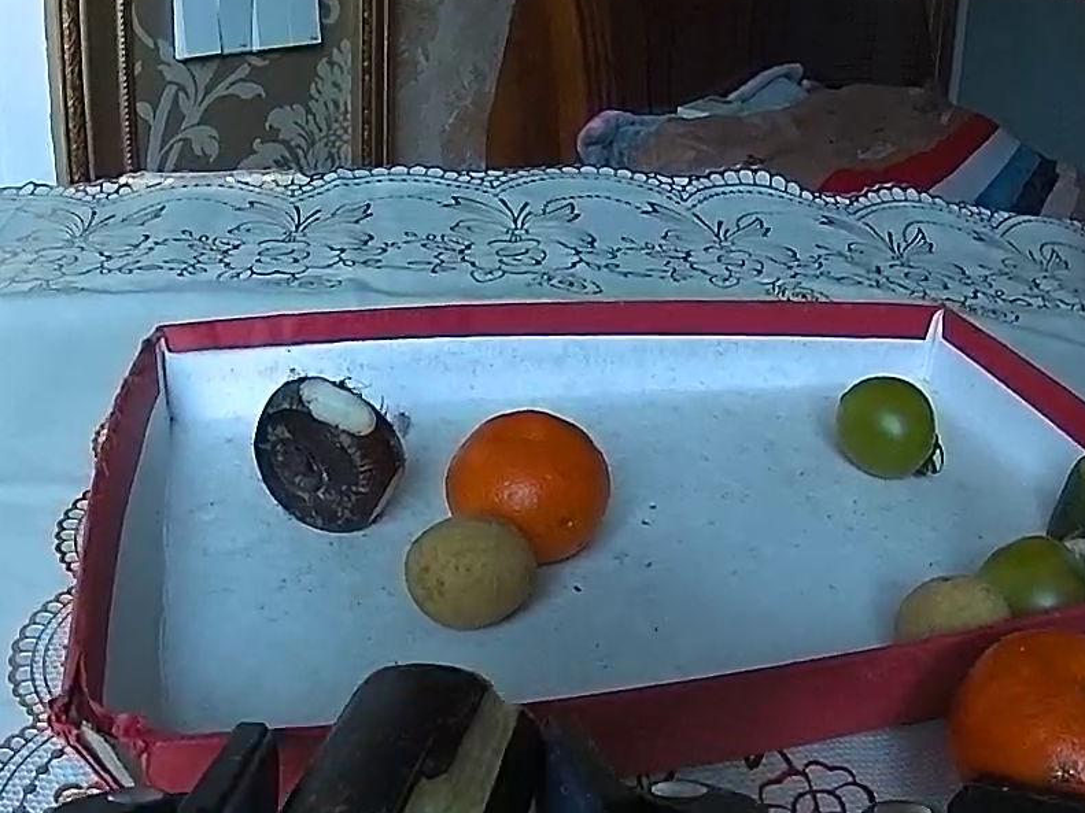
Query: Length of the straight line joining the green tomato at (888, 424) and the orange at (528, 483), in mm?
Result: 136 mm
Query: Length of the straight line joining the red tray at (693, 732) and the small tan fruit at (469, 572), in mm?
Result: 67 mm
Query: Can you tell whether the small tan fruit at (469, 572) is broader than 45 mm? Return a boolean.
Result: false
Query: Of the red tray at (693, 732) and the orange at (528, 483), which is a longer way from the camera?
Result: the orange
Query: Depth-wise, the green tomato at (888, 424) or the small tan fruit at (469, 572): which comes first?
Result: the small tan fruit
